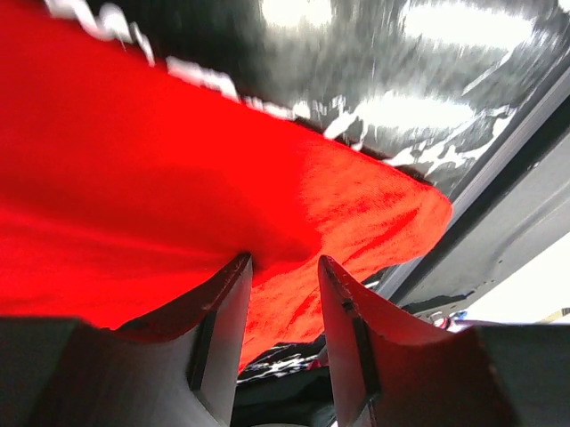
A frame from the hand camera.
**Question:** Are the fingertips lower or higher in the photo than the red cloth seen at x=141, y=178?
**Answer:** lower

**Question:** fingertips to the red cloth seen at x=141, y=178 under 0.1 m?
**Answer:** yes

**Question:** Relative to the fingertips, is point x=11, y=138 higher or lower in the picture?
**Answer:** higher

